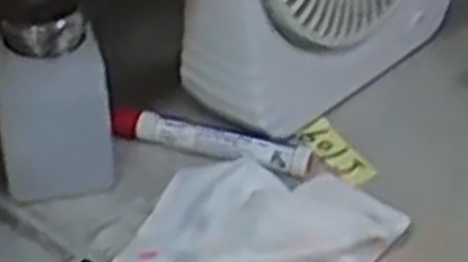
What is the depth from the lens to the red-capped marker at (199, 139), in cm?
57.5
